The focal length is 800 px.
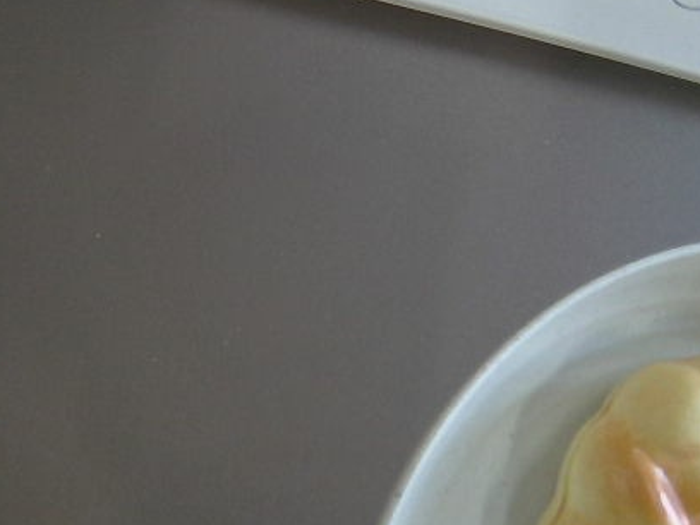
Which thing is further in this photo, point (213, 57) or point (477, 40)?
point (477, 40)

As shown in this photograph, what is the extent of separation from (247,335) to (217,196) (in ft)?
0.174

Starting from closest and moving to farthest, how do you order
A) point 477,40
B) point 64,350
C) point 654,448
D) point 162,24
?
point 654,448, point 64,350, point 162,24, point 477,40

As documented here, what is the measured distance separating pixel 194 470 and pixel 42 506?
0.054 metres

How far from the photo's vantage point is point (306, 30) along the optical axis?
31.5 cm

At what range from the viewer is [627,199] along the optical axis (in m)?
0.346

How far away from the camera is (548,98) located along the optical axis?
341 mm

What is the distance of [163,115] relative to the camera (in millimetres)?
294

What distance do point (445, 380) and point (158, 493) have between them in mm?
117

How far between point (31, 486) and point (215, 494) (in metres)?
0.064

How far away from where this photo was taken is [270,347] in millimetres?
294

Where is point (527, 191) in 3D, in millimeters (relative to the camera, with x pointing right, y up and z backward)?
(71, 28, -333)

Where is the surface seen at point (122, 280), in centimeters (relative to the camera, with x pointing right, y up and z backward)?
(-8.2, -0.6, -28.2)

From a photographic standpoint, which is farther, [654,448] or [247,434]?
[247,434]

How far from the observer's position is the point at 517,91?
0.337 meters

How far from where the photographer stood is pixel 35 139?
0.918 ft

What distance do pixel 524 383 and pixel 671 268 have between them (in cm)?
4.4

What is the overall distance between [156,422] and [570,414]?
0.508 feet

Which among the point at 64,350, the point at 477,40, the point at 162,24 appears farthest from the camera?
the point at 477,40

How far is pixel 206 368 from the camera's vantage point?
0.287 m

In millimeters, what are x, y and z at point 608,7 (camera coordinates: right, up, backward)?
(107, 106, -352)

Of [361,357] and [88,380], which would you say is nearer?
[88,380]

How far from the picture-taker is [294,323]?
29.8 cm
